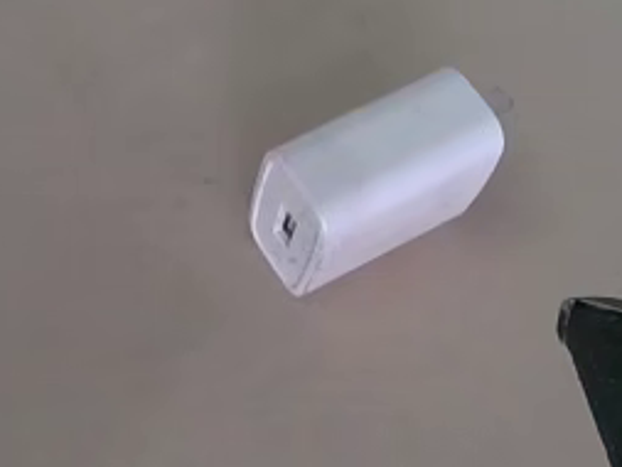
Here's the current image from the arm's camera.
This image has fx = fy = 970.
### Actual length of the small white plastic charger block located at 404,163, please.
Maybe 58 millimeters.

### Looking at this photo, what's the depth of the small white plastic charger block located at 404,163?
The small white plastic charger block located at 404,163 sits about 200 millimeters away.

